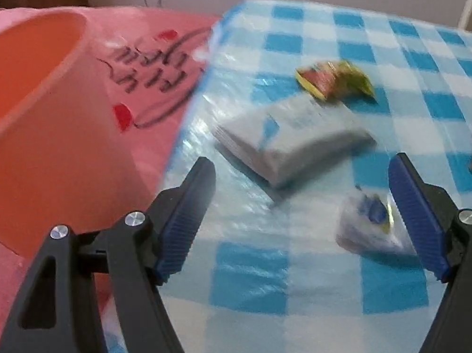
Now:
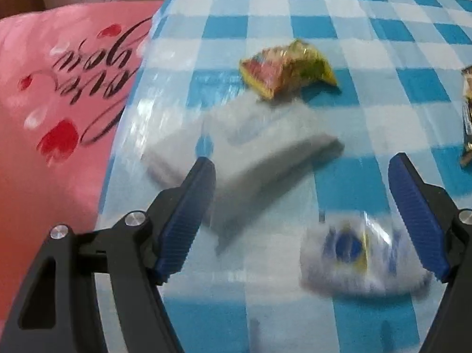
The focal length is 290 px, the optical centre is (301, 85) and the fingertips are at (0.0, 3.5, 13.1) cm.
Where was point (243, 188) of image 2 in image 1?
[298, 160]
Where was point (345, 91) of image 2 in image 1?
[379, 103]
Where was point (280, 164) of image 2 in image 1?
[327, 147]
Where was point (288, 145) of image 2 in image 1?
[336, 134]
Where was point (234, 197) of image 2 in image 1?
[289, 167]
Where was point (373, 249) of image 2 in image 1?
[396, 216]
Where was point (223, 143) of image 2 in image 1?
[286, 126]
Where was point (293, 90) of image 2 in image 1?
[340, 96]
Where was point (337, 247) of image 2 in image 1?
[369, 209]
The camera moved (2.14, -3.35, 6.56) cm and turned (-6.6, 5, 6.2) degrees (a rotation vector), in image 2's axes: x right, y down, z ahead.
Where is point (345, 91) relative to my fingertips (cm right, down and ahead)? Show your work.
Same point in image 1: (379, 103)
Lens distortion: small
Without the rotation = (379, 103) rotated by (6.6, -5, -6.2) degrees = (352, 63)
Shift in y = 63 − 91 = -28 px
Pixels from centre = 63 − 85 = -22 px
Depth = (focal length × move down − pixels from centre × move ahead) ÷ shift = (290 × (-3.35) − (-22) × 6.56) ÷ (-28) = (-971.5 − (-144.32)) ÷ (-28) = -827.18 ÷ (-28) = 29.5 cm
Right of the camera = (x − centre x) × depth ÷ focal length = (345 − 301) × 29.5 ÷ 290 = 4.5 cm
Down from the camera = (y − centre y) × depth ÷ focal length = (91 − 85) × 29.5 ÷ 290 = 0.6 cm
From the fingertips = (right, down, depth) − fingertips = (4.5, 0.6, 29.5) − (0.0, 3.5, 13.1) = (4.5, -2.9, 16.4) cm
If I closed now, would that point be between the fingertips? no
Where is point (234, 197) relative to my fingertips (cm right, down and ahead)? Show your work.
Same point in image 1: (289, 167)
Lens distortion: too large to triangulate
Depth ≈ 18.0 cm
Right of the camera ≈ -4.5 cm
Down from the camera ≈ 7.6 cm
From the fingertips = (right, down, depth) − fingertips = (-4.5, 7.6, 18.0) − (0.0, 3.5, 13.1) = (-4.5, 4.1, 4.9) cm
If I closed now, would that point be between the fingertips? no
